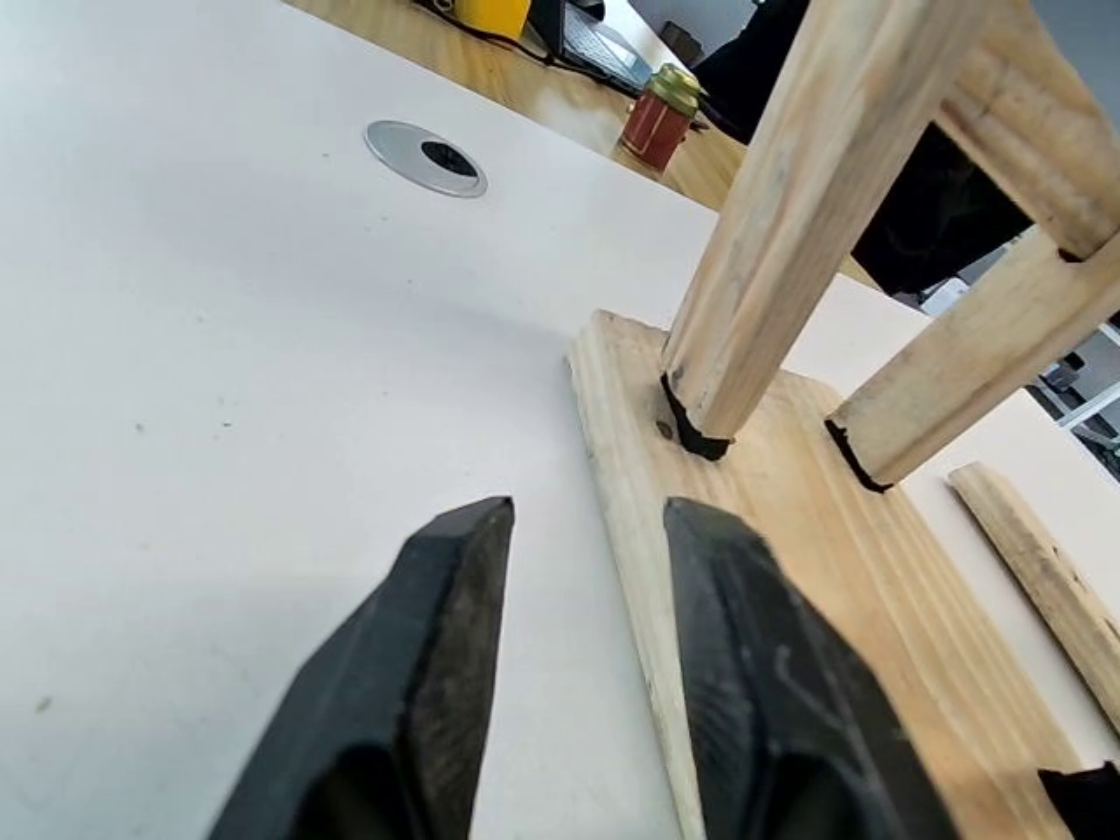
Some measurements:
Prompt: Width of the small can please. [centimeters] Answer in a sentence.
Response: That'd be about 5.1 centimeters.

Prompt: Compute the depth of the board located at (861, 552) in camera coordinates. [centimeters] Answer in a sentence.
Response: The camera is 17.7 centimeters from the board located at (861, 552).

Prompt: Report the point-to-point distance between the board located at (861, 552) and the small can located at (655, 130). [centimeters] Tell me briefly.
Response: Around 43.6 centimeters, point to point.

